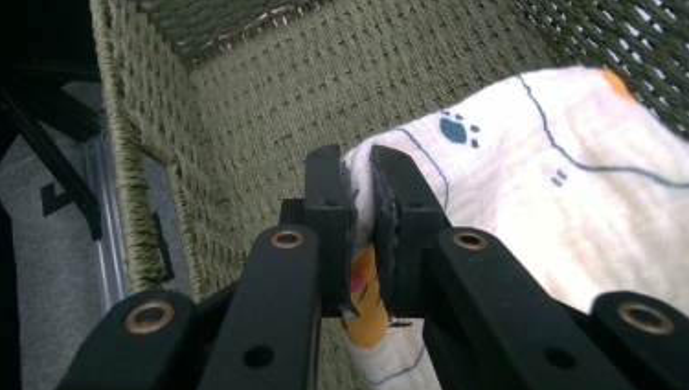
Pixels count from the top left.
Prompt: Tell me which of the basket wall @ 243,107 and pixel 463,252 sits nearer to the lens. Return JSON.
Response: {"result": "pixel 463,252"}

